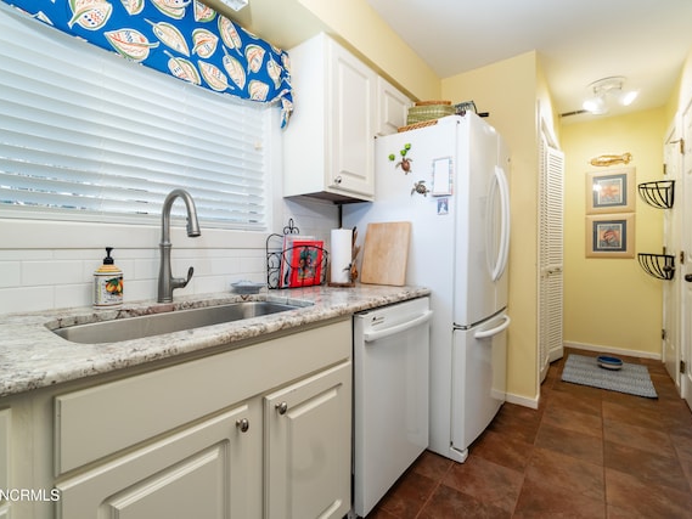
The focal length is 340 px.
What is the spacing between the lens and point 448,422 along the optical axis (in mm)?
1817

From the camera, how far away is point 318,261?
192 cm

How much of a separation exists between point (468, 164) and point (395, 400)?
1231 mm

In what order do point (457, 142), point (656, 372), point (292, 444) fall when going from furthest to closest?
point (656, 372) → point (457, 142) → point (292, 444)

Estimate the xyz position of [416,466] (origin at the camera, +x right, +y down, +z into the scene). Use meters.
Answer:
(0.37, 1.08, 1.77)

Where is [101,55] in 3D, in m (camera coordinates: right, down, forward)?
(-0.94, -0.79, 1.28)

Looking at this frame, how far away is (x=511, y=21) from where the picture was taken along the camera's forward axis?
2.11 metres

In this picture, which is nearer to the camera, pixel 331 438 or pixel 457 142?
pixel 331 438

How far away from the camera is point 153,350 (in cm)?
71

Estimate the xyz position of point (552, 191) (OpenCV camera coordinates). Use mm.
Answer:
(1929, -637, 3179)

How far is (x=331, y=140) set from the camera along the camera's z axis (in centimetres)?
178

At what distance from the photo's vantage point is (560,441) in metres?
1.99

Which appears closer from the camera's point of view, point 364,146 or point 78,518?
point 78,518

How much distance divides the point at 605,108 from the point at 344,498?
367 centimetres

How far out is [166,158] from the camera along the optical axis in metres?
1.47

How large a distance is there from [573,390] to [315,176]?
8.77ft

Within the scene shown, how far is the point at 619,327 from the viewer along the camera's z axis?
12.1 ft

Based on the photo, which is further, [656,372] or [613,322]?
[613,322]

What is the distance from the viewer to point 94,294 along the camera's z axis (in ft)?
3.83

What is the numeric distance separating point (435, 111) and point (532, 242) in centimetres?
117

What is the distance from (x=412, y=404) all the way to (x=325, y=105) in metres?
1.58

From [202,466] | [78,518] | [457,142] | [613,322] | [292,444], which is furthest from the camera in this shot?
[613,322]

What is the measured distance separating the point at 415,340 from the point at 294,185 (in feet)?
3.45
